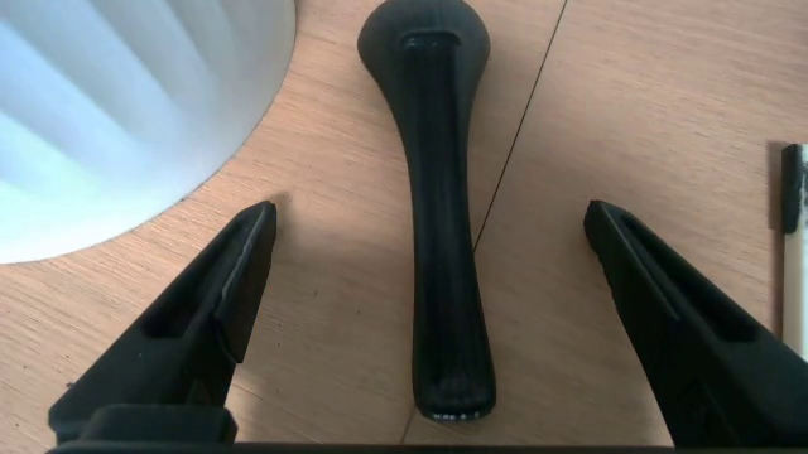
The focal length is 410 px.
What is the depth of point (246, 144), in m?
0.148
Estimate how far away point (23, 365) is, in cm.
12.3
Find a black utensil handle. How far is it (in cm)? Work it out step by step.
Location: (452, 366)
Opposite edges: (439, 33), (455, 419)
Apparent size = √((455 - 439)² + (419 - 33)²) = 386 px
Actual size ≈ 11.9 cm
Depth = focal length × actual size / apparent size = 410 × 11.9 / 386 = 12.6 cm
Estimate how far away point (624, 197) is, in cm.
14.5
